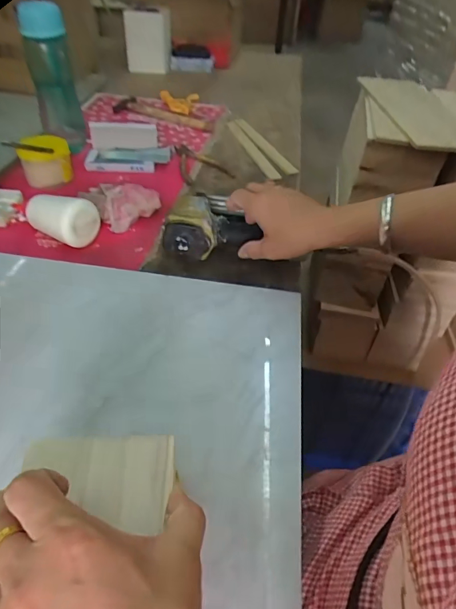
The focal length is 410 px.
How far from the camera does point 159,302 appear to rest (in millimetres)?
489

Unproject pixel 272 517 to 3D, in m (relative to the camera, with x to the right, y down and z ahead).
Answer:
(0.034, 0.165, 0.322)

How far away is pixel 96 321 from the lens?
1.506 feet

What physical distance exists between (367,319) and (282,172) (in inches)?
12.13

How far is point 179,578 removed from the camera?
20.3cm

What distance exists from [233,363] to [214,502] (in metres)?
0.142

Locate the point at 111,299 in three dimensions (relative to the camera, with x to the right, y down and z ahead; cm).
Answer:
(-13.8, -0.5, 48.5)

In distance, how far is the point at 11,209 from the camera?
62.9 cm

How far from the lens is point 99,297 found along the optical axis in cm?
48.4

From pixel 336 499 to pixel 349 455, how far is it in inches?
26.27

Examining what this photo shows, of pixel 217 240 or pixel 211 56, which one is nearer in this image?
pixel 217 240

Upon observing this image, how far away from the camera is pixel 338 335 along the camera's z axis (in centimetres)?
74.8

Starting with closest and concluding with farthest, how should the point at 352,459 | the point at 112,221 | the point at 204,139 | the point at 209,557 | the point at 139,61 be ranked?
1. the point at 209,557
2. the point at 112,221
3. the point at 204,139
4. the point at 352,459
5. the point at 139,61

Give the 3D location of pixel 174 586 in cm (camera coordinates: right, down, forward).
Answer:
(-2.5, 13.5, 19.8)

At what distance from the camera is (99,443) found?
291 millimetres

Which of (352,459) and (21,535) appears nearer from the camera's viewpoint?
(21,535)

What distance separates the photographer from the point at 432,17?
6.207 ft

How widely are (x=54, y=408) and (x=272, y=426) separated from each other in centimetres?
19.8

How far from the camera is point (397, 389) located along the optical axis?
0.812 m

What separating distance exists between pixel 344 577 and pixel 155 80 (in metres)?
1.300

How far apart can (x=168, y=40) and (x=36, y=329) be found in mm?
1099

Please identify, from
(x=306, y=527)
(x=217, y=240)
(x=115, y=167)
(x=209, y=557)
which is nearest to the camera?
(x=209, y=557)

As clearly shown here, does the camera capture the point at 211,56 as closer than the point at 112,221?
No
